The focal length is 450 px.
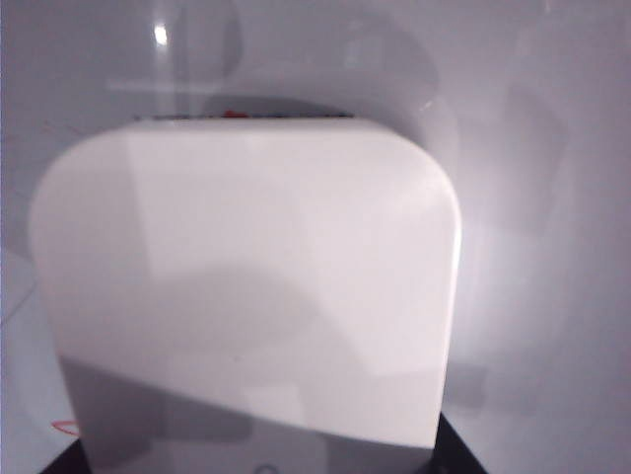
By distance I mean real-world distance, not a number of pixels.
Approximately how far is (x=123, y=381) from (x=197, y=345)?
0.045 ft

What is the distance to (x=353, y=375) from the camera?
0.07m

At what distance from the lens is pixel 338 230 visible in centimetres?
6.8

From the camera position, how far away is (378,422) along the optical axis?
0.08m

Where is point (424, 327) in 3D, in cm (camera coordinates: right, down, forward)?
(1.7, 1.5, 7.3)

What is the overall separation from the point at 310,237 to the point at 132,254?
0.03 m

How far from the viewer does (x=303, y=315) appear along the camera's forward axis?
0.07m

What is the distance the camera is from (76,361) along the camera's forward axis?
0.07 meters

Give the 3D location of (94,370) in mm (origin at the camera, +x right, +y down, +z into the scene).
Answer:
(-36, 21, 71)

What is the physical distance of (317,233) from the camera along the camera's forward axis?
6.8 cm

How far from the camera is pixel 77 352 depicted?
7.0cm

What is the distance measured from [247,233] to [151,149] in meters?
0.02

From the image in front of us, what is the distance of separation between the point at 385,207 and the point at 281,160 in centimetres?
1.7

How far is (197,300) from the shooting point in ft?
0.23

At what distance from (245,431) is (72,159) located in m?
0.05

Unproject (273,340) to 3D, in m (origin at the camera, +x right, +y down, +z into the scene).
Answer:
(-0.008, 0.017, 0.072)

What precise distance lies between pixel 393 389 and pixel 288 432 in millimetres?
20

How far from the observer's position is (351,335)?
73 mm
